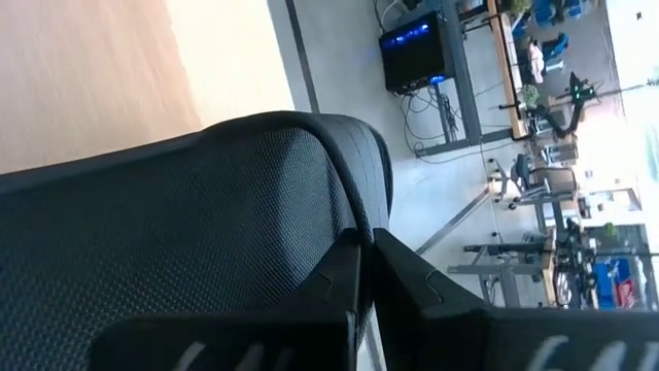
- How far from the camera would you say the point at (99,130) is, in meters?
- 0.16 m
- Give me the direct distance from the point at (99,130) to the point at (128,39). Answer in meters.
- 0.06 m
- Is it the point at (532,189) or the point at (128,39) that's closer to the camera?
- The point at (128,39)
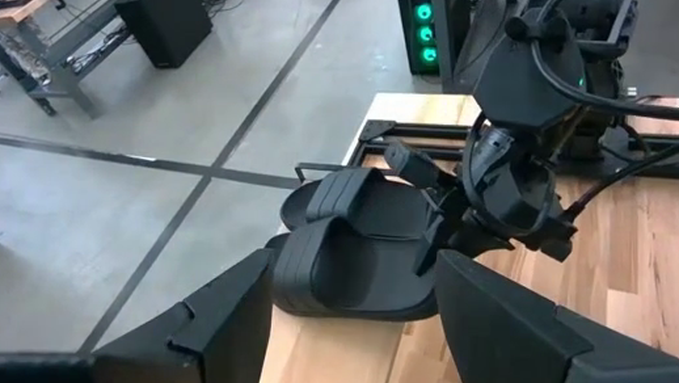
- How far from the camera would you say the point at (266,308) is, in meters?
- 0.09 m
- Give me the direct distance from the point at (307,303) to the point at (266,308). Answer in meters.
- 0.37 m
- Is it the point at (307,303) or the point at (237,160) that's closer to the camera?
- The point at (307,303)
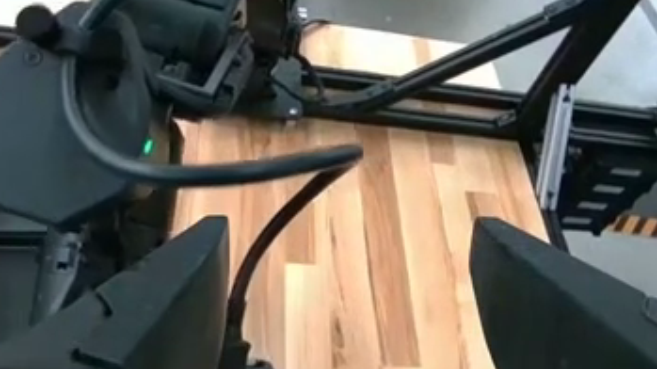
- How far from the camera would you say the point at (656,66) is, in meters?
- 2.63 m
- Give me the direct distance from the point at (384,10) to the point at (332,209). Answer in meters.
- 1.88 m
- Is it the point at (561,215) or the point at (384,10) that's closer to the camera?
- The point at (561,215)
